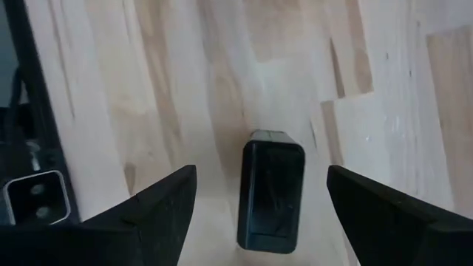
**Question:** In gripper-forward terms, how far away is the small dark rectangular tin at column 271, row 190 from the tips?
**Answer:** 0.6 centimetres

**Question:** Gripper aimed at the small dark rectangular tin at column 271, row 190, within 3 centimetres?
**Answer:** yes

